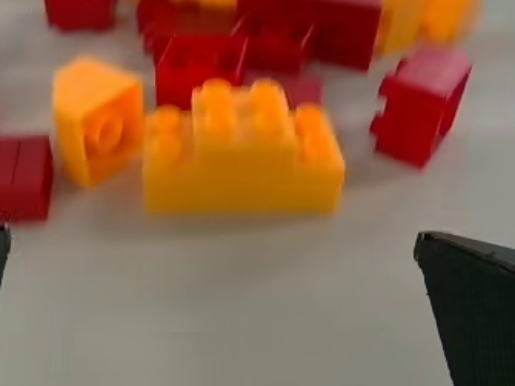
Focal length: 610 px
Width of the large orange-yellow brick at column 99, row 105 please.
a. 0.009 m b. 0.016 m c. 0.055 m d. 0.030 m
d
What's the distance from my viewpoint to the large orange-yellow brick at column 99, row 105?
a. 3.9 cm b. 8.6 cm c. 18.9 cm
c
